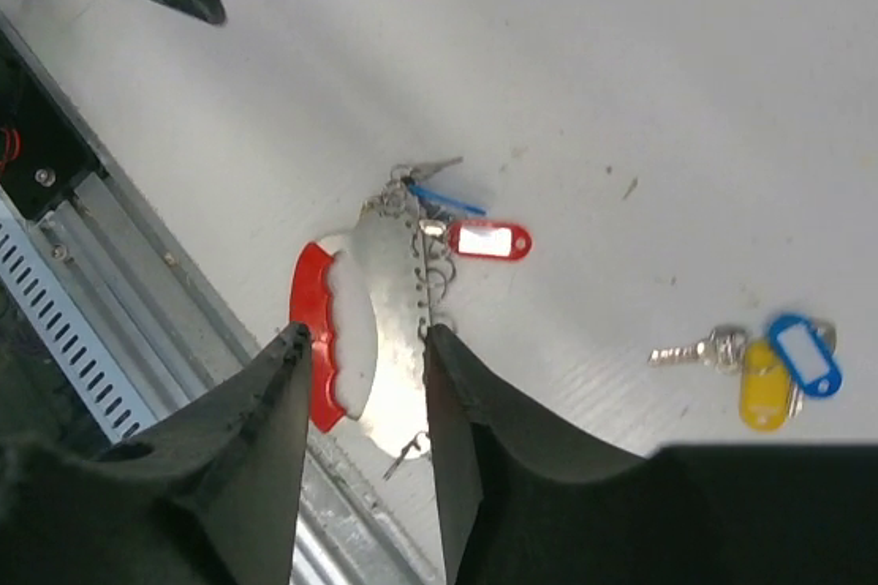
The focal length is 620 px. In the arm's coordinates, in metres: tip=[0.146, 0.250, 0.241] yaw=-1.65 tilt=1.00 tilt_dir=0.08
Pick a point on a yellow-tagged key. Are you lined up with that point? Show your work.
Yellow-tagged key: pixel (768, 388)
Where the gripper would land if lowered vertically: (464, 327)
Offset right in the picture ≈ 0.161 m
Offset up in the picture ≈ -0.032 m
Picture right, in the arm's axes = (cos(yaw), sin(yaw)) = (cos(-1.65), sin(-1.65)) = (-0.079, -0.997)
Picture up, in the arm's axes = (-sin(yaw), cos(yaw)) = (0.997, -0.079)
Move = offset right · picture right + offset up · picture up = 0.161 · (-0.079, -0.997) + (-0.032) · (0.997, -0.079) = (-0.045, -0.158) m
Target = tip + move = (0.146, 0.250) + (-0.045, -0.158) = (0.101, 0.092) m
Distance to move = √((-0.045)² + (-0.158)²) = 0.164 m
Lined up (within 0.02 m)? 0.164 ≥ 0.02, so no
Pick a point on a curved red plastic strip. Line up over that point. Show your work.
Curved red plastic strip: pixel (310, 288)
Where the gripper would land if lowered vertically: (464, 327)
Offset right in the picture ≈ -0.095 m
Offset up in the picture ≈ 0.025 m
Picture right, in the arm's axes = (cos(yaw), sin(yaw)) = (cos(-1.65), sin(-1.65)) = (-0.079, -0.997)
Picture up, in the arm's axes = (-sin(yaw), cos(yaw)) = (0.997, -0.079)
Move = offset right · picture right + offset up · picture up = -0.095 · (-0.079, -0.997) + 0.025 · (0.997, -0.079) = (0.032, 0.093) m
Target = tip + move = (0.146, 0.250) + (0.032, 0.093) = (0.178, 0.343) m
Distance to move = √(0.032² + 0.093²) = 0.098 m
Lined up to begin with (within 0.02 m)? 0.098 ≥ 0.02, so no
